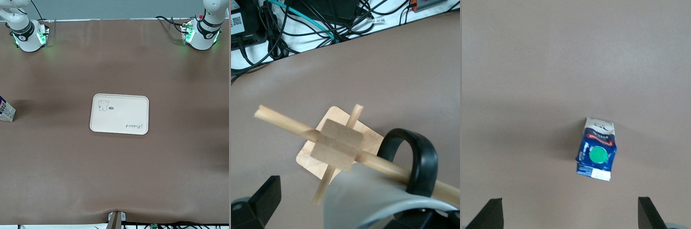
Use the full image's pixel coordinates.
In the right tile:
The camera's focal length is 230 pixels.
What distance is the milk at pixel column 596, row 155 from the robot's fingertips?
About 28.6 cm

